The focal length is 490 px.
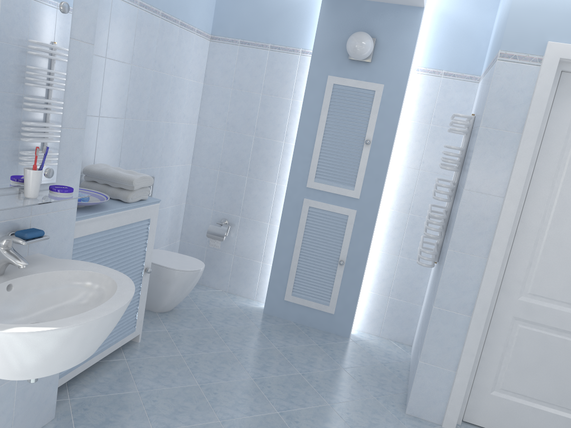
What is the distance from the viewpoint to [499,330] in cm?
276

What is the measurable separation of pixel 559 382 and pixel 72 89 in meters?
2.83

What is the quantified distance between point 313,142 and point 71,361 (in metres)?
2.46

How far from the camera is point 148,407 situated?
2.48 meters

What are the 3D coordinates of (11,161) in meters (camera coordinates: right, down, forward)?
(-0.94, -0.18, 1.69)

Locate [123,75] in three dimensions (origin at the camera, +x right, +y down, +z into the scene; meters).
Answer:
(-0.98, -0.84, 2.99)

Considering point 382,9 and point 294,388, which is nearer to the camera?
point 294,388

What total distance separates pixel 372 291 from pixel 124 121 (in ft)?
7.18

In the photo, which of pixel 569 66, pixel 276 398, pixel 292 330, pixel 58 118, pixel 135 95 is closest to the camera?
pixel 58 118

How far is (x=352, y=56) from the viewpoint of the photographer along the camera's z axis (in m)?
3.30

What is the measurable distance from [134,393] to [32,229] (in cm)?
118

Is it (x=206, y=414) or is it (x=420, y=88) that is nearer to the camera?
(x=206, y=414)

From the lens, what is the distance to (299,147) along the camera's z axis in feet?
12.0

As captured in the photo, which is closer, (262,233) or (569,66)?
(569,66)

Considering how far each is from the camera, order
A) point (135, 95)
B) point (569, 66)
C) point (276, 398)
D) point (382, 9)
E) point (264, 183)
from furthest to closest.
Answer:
point (264, 183)
point (382, 9)
point (135, 95)
point (276, 398)
point (569, 66)

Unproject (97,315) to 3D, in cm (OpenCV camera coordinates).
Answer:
(-57, 31, 151)

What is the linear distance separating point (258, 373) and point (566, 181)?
6.64 feet

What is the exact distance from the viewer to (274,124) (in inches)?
153

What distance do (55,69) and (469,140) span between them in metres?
2.32

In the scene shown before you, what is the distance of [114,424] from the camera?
2.30 m

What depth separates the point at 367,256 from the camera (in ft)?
11.9

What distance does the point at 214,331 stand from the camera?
343cm

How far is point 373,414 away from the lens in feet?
9.15
